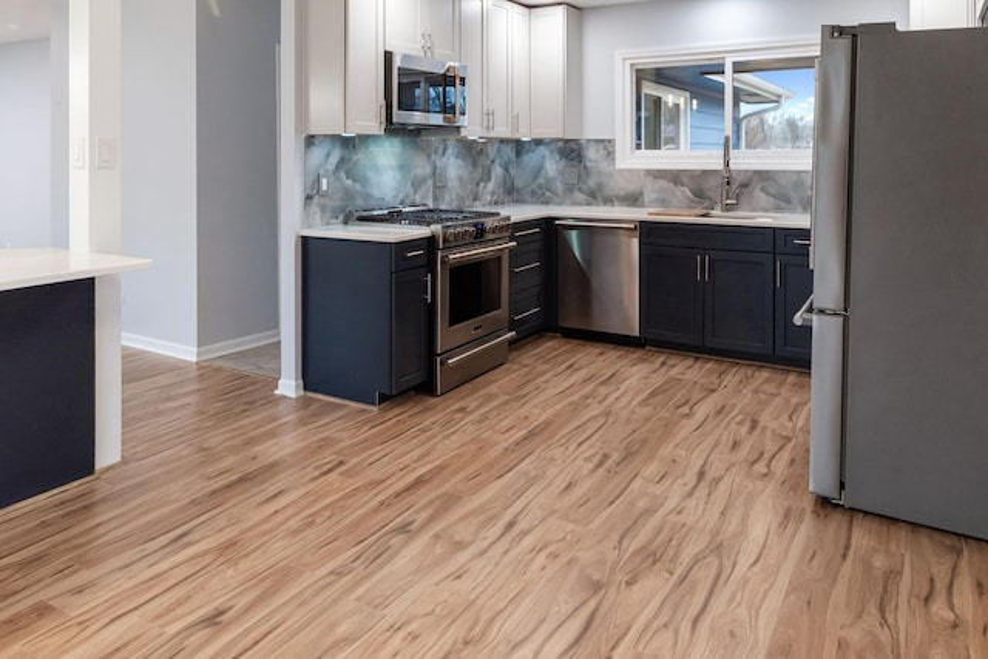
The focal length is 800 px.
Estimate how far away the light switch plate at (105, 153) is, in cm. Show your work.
Edges: (106, 137), (106, 169)
True span: about 13.0 cm
Apparent span = 169 - 137 = 32 px
Depth = focal length * true span / apparent span = 800 * 13.0 / 32 = 325.0 cm
